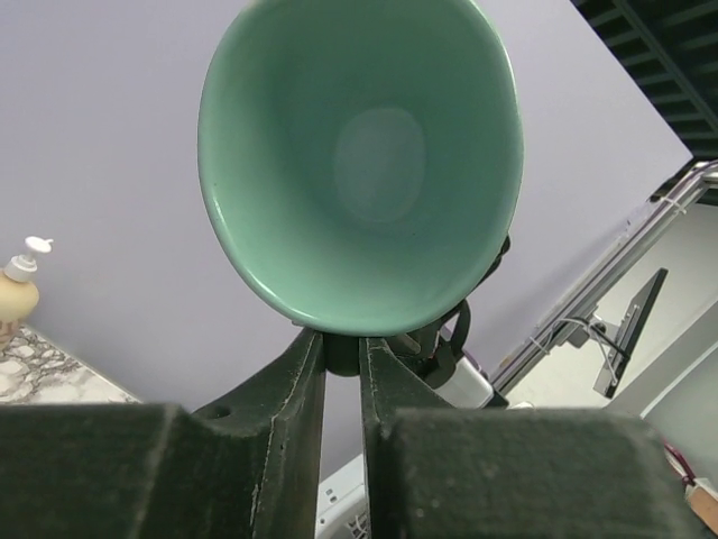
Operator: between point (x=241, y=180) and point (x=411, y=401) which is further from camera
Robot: Point (x=241, y=180) is the farther one.
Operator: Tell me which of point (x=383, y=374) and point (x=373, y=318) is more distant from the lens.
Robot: Point (x=373, y=318) is farther.
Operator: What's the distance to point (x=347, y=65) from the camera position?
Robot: It's roughly 13.4 cm from the lens.
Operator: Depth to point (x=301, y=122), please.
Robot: It's 14.3 cm away.
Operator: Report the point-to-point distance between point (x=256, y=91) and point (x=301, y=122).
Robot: About 2.0 cm apart.
